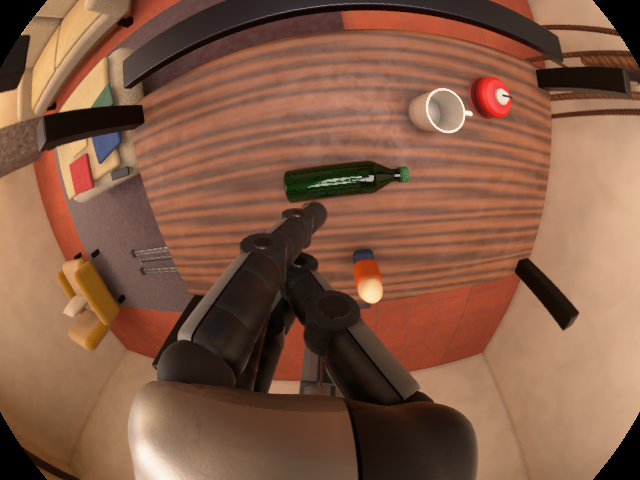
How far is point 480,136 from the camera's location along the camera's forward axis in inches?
14.51

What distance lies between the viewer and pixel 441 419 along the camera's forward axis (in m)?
0.030

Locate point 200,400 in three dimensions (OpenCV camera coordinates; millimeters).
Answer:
(-20, 27, 26)

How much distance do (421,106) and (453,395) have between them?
2919 millimetres

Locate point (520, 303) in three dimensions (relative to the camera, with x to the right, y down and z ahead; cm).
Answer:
(207.6, 65.8, 152.2)

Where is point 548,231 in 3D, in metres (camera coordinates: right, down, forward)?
(1.957, -0.073, 1.138)

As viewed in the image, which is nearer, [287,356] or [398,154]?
[398,154]

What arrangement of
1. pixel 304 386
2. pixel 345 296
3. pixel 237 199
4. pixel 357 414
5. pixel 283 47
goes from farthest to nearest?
pixel 304 386, pixel 237 199, pixel 283 47, pixel 345 296, pixel 357 414

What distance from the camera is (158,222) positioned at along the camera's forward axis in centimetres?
50.8

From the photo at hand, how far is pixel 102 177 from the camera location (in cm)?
80.4

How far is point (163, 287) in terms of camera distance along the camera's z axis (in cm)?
172.1

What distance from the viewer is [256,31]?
79.4cm

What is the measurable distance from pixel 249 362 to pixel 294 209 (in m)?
0.076

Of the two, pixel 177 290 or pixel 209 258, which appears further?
pixel 177 290

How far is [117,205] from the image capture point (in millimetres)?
1324

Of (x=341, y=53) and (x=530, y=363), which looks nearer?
(x=341, y=53)

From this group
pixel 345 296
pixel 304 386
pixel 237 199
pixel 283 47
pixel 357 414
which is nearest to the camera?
pixel 357 414

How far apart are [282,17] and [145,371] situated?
178.32 inches

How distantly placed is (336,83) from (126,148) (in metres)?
1.125

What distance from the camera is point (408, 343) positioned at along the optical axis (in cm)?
195.0

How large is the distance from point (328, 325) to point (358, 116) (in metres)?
0.417

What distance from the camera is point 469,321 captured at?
1.806 m

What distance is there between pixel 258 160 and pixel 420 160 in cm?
34.5
